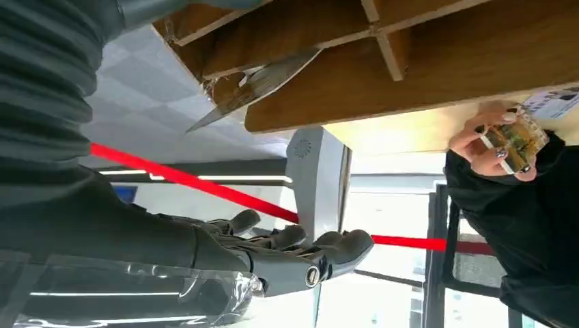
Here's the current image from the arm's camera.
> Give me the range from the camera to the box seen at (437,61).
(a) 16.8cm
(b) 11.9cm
(b) 11.9cm
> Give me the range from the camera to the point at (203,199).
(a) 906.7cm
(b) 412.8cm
(b) 412.8cm
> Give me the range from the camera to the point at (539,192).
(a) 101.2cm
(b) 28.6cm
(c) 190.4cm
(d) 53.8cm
(d) 53.8cm
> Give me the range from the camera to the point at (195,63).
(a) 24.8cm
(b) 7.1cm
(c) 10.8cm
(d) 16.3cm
(d) 16.3cm
